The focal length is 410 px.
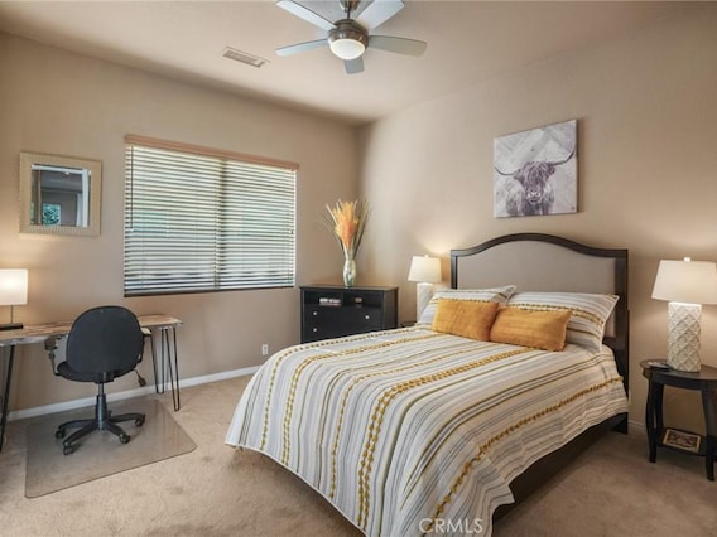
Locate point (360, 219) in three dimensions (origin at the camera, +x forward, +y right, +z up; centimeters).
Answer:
(524, 3, 62)

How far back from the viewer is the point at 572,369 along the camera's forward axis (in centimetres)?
240

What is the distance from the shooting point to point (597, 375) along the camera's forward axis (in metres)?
2.57

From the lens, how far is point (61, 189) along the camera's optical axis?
343 centimetres

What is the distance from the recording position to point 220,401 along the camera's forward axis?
12.0 ft

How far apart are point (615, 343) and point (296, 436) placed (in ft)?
7.68

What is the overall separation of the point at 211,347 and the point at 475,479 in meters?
3.23

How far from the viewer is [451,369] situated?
220cm

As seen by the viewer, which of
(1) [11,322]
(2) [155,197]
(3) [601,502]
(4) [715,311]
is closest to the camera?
(3) [601,502]

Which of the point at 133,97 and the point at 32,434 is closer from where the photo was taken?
the point at 32,434

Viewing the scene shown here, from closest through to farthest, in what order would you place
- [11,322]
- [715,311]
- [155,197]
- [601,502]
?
[601,502]
[715,311]
[11,322]
[155,197]

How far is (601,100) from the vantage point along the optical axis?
312 cm

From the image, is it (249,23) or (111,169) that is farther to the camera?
(111,169)

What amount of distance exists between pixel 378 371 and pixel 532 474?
903 millimetres

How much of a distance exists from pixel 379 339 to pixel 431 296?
4.44 feet

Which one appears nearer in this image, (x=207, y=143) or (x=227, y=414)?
(x=227, y=414)

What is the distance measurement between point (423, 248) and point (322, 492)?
2.96m

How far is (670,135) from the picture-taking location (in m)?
2.78

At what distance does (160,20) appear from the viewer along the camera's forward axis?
295 cm

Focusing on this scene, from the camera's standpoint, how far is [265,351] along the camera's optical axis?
4608mm

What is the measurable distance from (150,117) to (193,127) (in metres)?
0.38

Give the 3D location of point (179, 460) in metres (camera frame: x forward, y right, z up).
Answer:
(2.61, -1.11, -1.20)

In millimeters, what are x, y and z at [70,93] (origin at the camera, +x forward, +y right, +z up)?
(3455, -2343, 1423)
